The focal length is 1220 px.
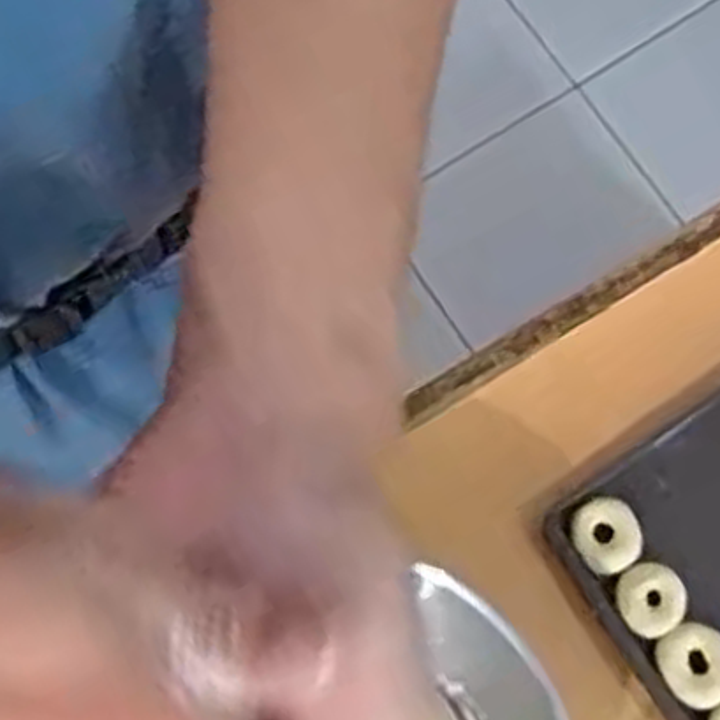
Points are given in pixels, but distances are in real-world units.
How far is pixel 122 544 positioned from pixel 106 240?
171 mm

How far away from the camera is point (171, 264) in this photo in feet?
1.479

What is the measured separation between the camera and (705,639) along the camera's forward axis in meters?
0.628

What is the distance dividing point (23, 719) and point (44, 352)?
0.722ft

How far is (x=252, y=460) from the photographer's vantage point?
0.285 m

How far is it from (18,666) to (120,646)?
0.062ft

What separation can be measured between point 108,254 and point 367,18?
5.43 inches

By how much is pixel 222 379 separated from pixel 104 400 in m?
0.193

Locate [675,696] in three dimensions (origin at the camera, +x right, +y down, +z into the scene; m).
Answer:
(0.155, 0.163, 0.621)

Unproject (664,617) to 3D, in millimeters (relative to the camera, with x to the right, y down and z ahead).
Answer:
(152, 126, 626)

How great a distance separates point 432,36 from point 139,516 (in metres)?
0.158

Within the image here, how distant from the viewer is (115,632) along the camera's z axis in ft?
0.812

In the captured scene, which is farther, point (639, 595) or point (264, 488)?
point (639, 595)

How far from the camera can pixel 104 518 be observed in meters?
0.260

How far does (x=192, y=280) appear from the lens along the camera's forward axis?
320 mm

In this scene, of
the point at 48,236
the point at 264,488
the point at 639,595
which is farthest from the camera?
the point at 639,595

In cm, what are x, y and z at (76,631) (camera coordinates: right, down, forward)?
(-5.5, 5.2, 24.6)

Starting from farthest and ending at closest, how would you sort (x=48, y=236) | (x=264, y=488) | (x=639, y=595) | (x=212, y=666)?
1. (x=639, y=595)
2. (x=48, y=236)
3. (x=264, y=488)
4. (x=212, y=666)

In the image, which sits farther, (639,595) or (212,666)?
(639,595)

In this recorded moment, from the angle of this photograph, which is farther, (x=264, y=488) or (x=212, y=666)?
(x=264, y=488)

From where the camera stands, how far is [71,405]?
0.469 meters

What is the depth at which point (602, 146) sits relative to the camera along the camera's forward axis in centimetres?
152.2

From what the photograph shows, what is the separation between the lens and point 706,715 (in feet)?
2.025
